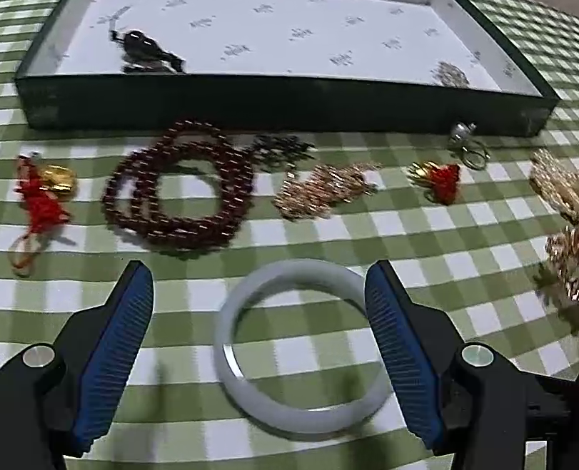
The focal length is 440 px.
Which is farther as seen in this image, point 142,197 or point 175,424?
point 142,197

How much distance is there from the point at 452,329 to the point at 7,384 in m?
0.090

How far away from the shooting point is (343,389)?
0.503 feet

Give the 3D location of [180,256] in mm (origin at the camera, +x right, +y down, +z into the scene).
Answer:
(-44, 9, 177)

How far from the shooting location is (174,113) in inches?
8.29

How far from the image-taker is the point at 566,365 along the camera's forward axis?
0.167m

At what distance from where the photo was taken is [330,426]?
141 mm

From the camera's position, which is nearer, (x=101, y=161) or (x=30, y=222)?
(x=30, y=222)

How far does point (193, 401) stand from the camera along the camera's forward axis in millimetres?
143

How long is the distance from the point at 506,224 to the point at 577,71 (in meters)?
0.292

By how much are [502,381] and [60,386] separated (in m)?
0.082

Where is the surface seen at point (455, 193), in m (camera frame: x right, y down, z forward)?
(0.087, -0.019, 0.219)

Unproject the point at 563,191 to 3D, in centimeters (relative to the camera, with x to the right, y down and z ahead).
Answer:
(16.6, -1.9, 22.8)

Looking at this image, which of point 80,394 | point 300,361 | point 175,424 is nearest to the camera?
point 80,394

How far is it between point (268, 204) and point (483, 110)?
14.5cm

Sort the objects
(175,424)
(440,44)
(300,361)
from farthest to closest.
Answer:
(440,44) → (300,361) → (175,424)

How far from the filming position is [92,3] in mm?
297

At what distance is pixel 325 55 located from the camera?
11.33 inches

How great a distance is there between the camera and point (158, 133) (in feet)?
0.718

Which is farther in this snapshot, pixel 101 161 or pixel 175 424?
pixel 101 161

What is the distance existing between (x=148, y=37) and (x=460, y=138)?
0.716ft

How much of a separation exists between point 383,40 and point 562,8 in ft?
5.275

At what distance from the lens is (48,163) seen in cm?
19.4
